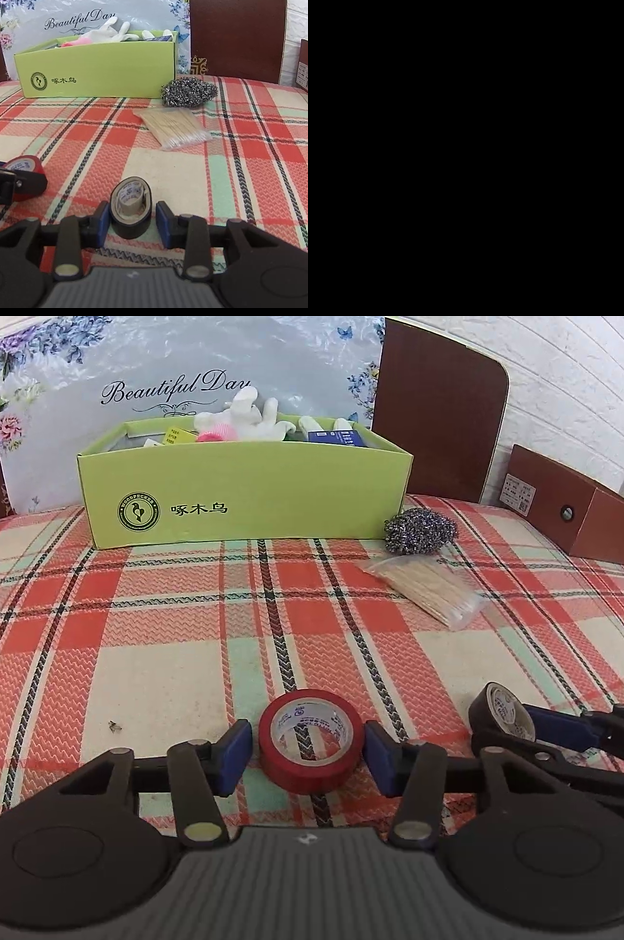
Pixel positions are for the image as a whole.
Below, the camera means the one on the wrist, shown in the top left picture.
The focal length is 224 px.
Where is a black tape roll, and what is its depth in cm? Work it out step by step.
Location: (130, 211)
Edges: (130, 177), (130, 238)
Apparent size = 238 - 177 = 61 px
Physical size ≈ 4.1 cm
Distance from the camera = focal length * physical size / apparent size = 224 * 4.1 / 61 = 15.1 cm
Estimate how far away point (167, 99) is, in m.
0.296
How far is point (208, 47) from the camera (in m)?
0.404
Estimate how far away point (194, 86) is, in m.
0.285
